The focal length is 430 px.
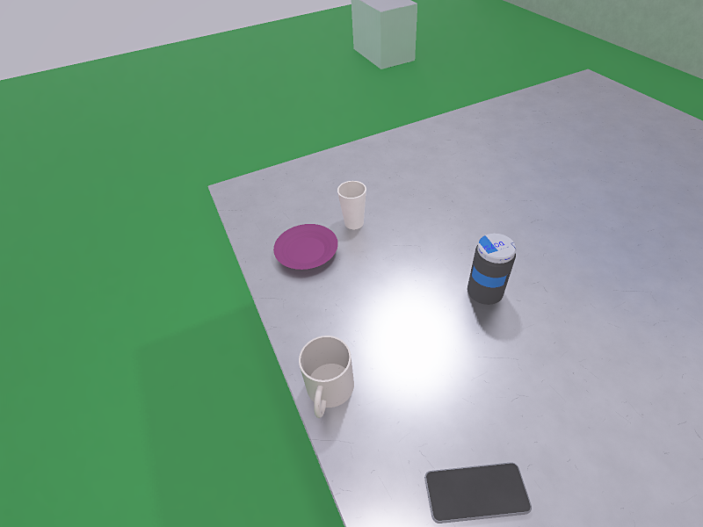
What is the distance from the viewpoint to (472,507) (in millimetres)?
604

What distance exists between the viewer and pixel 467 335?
2.650 ft

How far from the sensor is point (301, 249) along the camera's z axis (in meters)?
0.986

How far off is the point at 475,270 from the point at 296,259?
15.53 inches

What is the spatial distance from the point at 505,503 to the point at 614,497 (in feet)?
0.517

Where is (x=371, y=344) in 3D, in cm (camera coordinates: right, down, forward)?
(3.7, 15.4, 80.6)

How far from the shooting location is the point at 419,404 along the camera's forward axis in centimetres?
72.0

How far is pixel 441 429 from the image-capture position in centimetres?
68.9

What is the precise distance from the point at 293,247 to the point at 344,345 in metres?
0.361

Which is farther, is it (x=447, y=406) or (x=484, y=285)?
(x=484, y=285)

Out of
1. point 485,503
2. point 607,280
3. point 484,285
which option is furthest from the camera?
point 607,280

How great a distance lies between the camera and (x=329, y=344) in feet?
2.401

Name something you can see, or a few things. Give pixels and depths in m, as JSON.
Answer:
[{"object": "jar", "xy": [491, 268], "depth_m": 0.771}, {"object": "phone", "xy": [476, 493], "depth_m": 0.616}, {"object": "mug", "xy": [323, 366], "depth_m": 0.775}, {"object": "plate", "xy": [305, 246], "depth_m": 0.993}]

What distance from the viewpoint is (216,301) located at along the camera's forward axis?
1.947m

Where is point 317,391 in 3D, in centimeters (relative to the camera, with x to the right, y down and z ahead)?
(-5.3, 19.9, 66.1)

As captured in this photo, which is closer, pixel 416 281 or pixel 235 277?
pixel 416 281

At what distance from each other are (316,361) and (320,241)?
1.084 ft

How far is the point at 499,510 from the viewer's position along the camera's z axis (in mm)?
599
